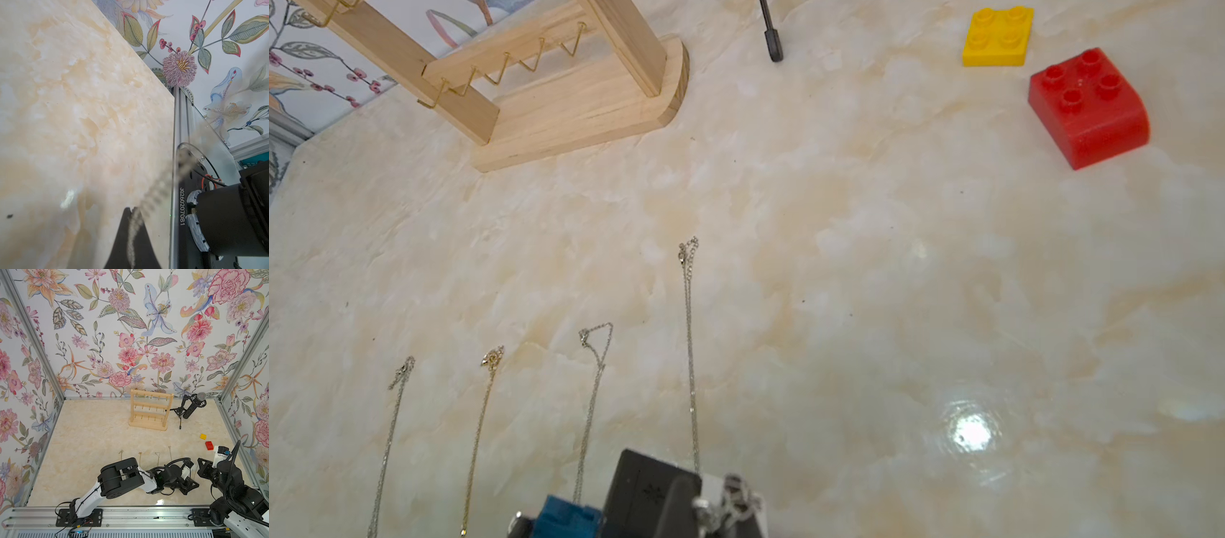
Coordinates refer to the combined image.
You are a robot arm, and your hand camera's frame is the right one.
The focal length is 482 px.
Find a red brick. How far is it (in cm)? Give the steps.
Pixel: (1088, 111)
Endpoints: (1065, 61), (1113, 157)
Size in the image = sqrt((1113 - 1065)**2 + (157 - 61)**2) = 107 px
Physical size ~ 5.2 cm
Depth = focal length * physical size / size in the image = 482 * 5.2 / 107 = 23.4 cm
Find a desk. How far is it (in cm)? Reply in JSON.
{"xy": [1003, 345], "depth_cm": 22.5}
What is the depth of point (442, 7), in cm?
65.3
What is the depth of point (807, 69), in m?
0.351
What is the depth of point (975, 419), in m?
0.218
